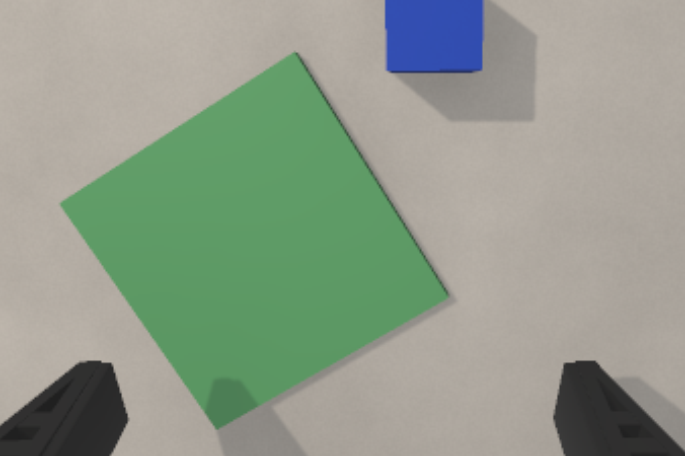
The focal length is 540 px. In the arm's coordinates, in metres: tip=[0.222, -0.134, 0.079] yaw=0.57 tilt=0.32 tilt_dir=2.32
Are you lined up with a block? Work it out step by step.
Block: pixel (434, 21)
Going straight down, the gripper lands at: (354, 344)
Offset right in the image ~ 0.018 m
Offset up in the image ~ 0.075 m
Image right, in the arm's axes = (cos(yaw), sin(yaw)) = (cos(0.57), sin(0.57)) = (0.842, 0.540)
Image up, in the arm's axes = (-sin(yaw), cos(yaw)) = (-0.540, 0.842)
Move = offset right * image right + offset up * image up = 0.018 * (0.842, 0.540) + 0.075 * (-0.540, 0.842) = (-0.025, 0.073) m
Target = tip + move = (0.222, -0.134) + (-0.025, 0.073) = (0.197, -0.061) m
Distance to move = sqrt((-0.025)**2 + 0.073**2) = 0.077 m
Lined up (within 0.02 m)? 0.077 >= 0.02, so no
